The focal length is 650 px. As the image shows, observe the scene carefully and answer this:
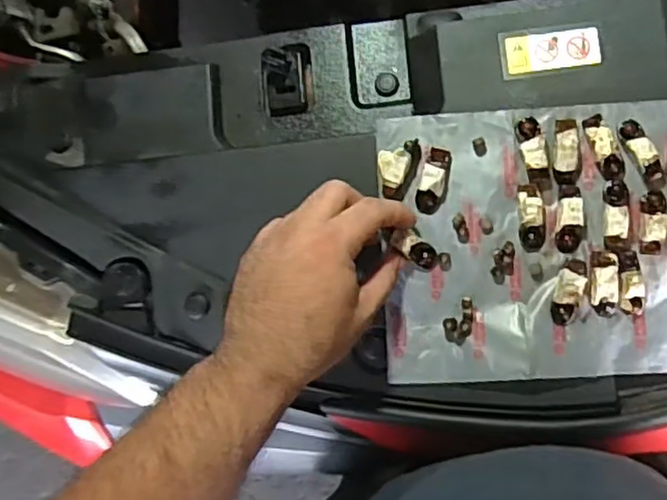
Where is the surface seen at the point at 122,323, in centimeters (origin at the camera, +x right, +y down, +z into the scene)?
(-14.0, 4.9, 49.0)

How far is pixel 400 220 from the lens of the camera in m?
0.418

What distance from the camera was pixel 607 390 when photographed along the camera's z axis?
16.50 inches

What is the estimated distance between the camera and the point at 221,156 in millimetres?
480

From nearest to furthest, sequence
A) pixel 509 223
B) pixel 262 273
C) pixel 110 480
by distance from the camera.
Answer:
pixel 110 480, pixel 262 273, pixel 509 223

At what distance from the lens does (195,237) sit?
1.617ft

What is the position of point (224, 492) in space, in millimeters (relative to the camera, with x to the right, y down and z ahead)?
(-51, 121, 356)

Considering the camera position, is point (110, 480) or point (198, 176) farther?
point (198, 176)

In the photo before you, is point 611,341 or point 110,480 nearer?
point 110,480

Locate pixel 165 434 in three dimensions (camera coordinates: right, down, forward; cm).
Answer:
(-7.9, 8.9, 35.0)

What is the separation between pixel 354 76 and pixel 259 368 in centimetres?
24.1

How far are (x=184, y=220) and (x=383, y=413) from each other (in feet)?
0.644

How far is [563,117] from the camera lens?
1.359ft

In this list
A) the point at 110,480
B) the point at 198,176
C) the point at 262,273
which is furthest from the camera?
the point at 198,176

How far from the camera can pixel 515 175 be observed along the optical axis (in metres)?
0.428

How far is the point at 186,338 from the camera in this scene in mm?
486

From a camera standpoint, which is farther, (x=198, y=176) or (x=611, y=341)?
(x=198, y=176)

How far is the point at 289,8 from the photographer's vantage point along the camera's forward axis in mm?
835

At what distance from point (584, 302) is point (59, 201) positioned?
37.6cm

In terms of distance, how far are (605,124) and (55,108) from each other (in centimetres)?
42.0

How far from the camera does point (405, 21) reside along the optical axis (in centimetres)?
48.3

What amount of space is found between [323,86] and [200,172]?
110mm

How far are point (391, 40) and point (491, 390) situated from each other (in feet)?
0.879
